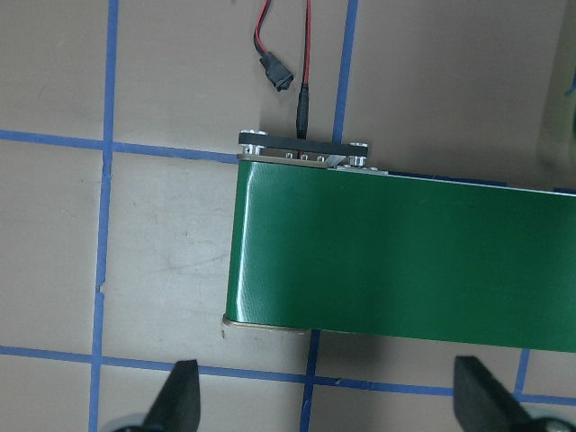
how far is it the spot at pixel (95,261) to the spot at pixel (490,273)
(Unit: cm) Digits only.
40.2
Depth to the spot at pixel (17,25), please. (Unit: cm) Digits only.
42.0
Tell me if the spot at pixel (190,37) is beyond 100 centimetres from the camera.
Nope
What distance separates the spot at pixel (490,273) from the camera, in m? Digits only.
0.387
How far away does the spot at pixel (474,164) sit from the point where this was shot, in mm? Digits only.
443
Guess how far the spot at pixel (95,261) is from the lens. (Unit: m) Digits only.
0.453
